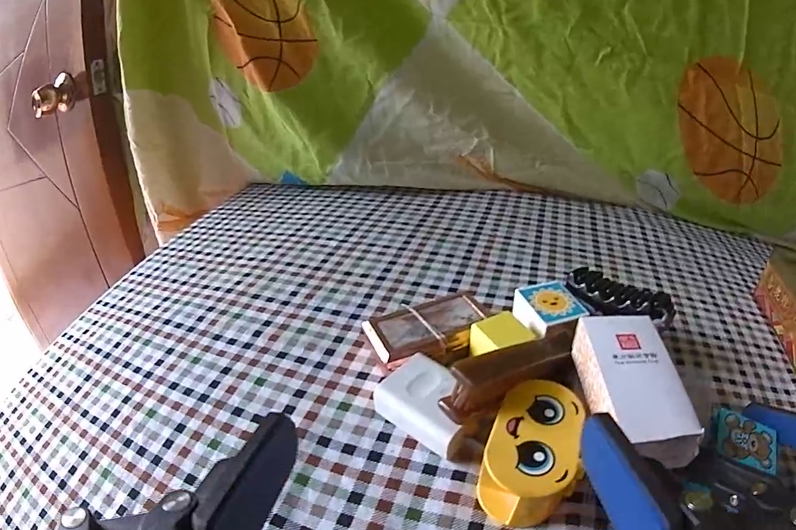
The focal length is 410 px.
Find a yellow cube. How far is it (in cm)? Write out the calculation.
Position in the image: (499, 332)
Edge pixels: (470, 339), (522, 324)
Apparent size = √((522 - 470)² + (339 - 324)²) = 54 px
Actual size ≈ 3.0 cm
Depth = focal length · actual size / apparent size = 410 · 3.0 / 54 = 22.8 cm
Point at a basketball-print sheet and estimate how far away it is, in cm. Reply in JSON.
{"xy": [734, 42], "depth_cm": 25.7}
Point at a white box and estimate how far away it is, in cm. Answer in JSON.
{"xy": [627, 374], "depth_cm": 16.0}
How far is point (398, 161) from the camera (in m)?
0.420
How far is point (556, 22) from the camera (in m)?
0.297
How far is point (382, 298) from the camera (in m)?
0.285
